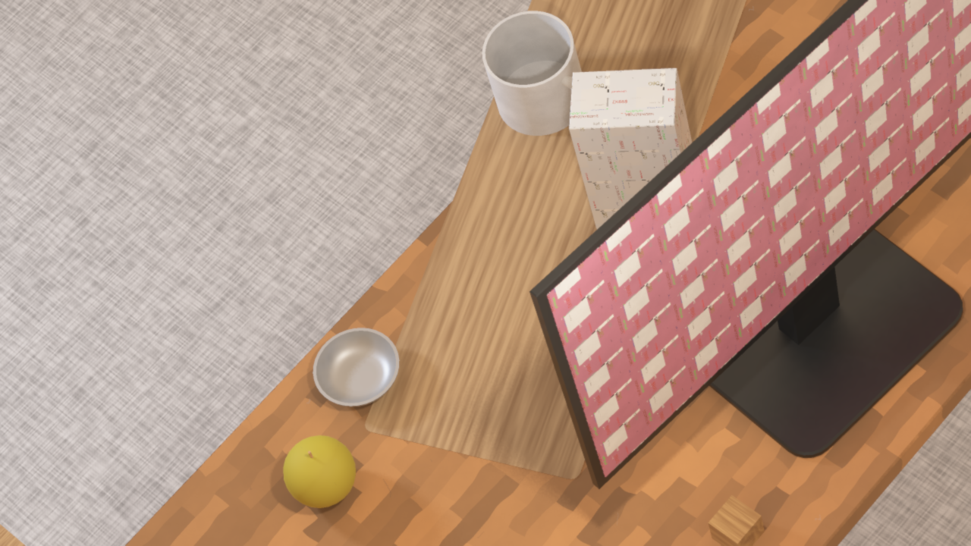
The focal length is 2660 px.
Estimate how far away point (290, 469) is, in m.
2.42
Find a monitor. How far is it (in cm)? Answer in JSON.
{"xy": [773, 247], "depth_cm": 224.9}
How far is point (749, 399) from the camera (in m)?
2.42
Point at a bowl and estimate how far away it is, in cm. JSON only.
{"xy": [356, 367], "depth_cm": 251.6}
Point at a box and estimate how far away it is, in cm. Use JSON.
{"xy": [625, 132], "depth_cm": 239.6}
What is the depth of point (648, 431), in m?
2.29
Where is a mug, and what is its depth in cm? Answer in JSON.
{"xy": [532, 71], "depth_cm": 265.1}
